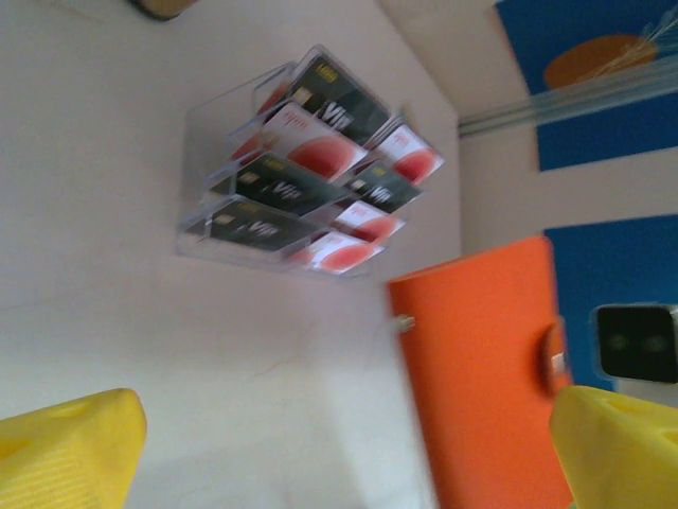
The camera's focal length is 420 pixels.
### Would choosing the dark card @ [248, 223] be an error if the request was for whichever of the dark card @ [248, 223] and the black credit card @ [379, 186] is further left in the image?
no

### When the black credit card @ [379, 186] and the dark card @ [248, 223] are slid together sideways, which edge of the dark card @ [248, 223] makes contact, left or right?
right

